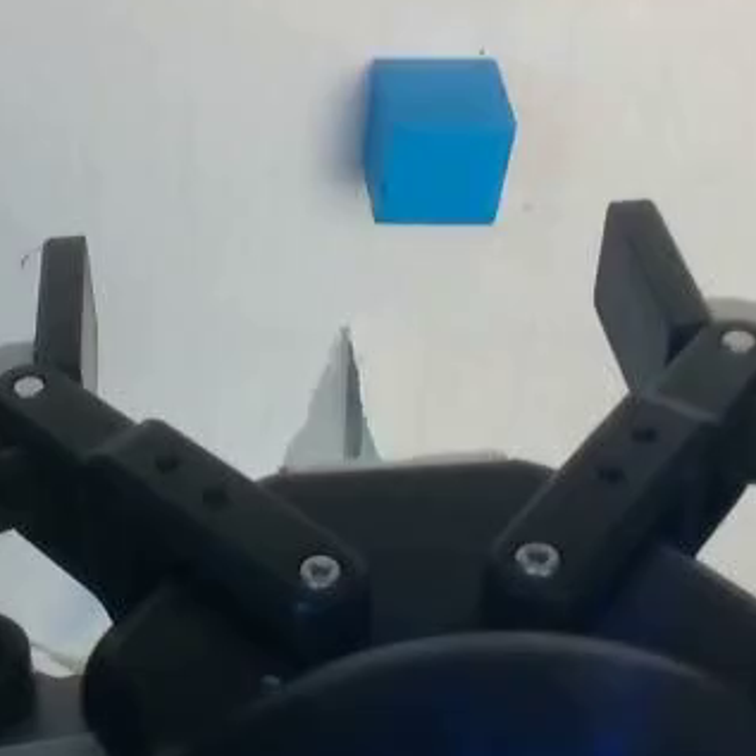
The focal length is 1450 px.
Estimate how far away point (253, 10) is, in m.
0.577
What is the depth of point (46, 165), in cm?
63.0
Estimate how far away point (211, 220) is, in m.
0.651
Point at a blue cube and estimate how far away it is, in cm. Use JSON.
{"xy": [440, 137], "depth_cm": 55.8}
